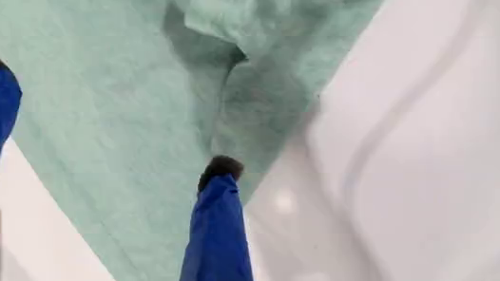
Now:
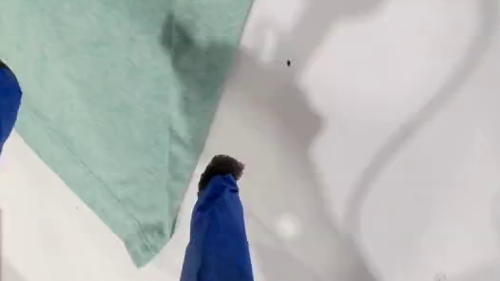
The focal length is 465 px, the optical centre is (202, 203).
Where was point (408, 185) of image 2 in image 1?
[427, 221]
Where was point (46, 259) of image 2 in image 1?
[57, 265]
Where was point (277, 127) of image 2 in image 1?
[300, 158]
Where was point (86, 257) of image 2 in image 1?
[98, 265]
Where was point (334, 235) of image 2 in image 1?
[351, 263]
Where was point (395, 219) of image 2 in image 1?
[413, 252]
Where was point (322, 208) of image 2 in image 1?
[341, 237]
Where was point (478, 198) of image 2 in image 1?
[494, 237]
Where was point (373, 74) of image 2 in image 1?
[399, 114]
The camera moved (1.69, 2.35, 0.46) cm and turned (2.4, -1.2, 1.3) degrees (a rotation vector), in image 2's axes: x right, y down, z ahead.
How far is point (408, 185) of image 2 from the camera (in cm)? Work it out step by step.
Match in image 1: (427, 221)
Lens distortion: small
Corrected for the turn = (427, 221) rotated by (-2.4, 1.2, -1.3) degrees = (440, 236)
Shift in y = 236 - 185 = 51 px
Pixels from centre = 236 - 203 = 33 px
Depth = (focal length * move down - pixels from centre * move ahead) / shift = (465 * 2.35 - 33 * 0.46) / 51 = (1092.75 - 15.18) / 51 = 1077.57 / 51 = 21.1 cm
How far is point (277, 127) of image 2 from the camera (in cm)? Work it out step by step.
Match in image 1: (300, 158)
Lens distortion: small
Corrected for the turn = (300, 158) rotated by (-2.4, 1.2, -1.3) degrees = (309, 175)
Shift in y = 175 - 127 = 48 px
Pixels from centre = 175 - 203 = -28 px
Depth = (focal length * move down - pixels from centre * move ahead) / shift = (465 * 2.35 - (-28) * 0.46) / 48 = (1092.75 - (-12.88)) / 48 = 1105.63 / 48 = 23.0 cm
